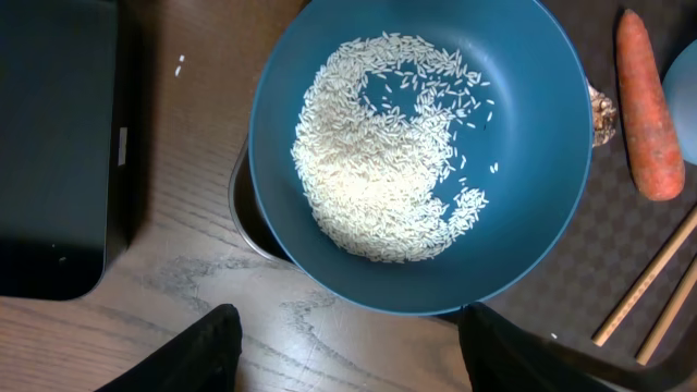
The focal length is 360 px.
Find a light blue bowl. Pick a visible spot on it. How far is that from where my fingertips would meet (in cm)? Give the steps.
Where the fingertips would meet: at (348, 321), depth ≈ 9.5 cm
Light blue bowl: at (506, 34), depth ≈ 21.6 cm
Forward = object depth - fingertip depth = 21.6 - 9.5 = 12.1 cm
Right of the fingertips ≈ 9.6 cm
Down from the fingertips ≈ -13.4 cm
Distance = √(forward² + right² + down²) = √(12.1² + 9.6² + (-13.4)²) = 20.4 cm
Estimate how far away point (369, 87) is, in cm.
23.1
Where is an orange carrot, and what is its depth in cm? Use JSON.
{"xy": [647, 123], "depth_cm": 24.3}
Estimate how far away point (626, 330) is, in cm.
29.5
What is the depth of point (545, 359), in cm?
6.4
